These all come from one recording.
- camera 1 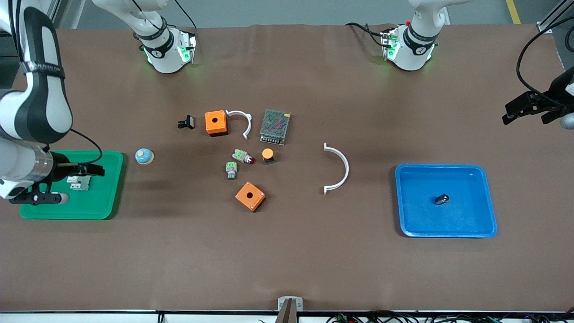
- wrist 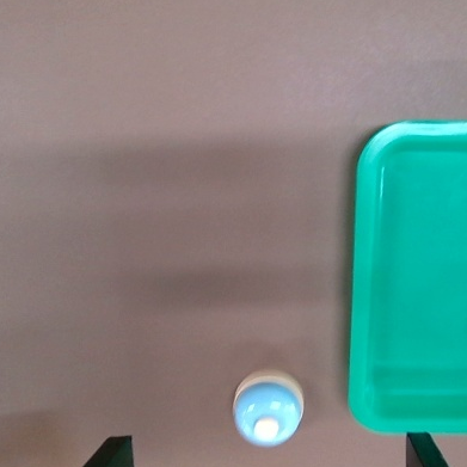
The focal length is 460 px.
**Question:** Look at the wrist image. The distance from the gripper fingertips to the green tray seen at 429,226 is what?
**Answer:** 10.4 inches

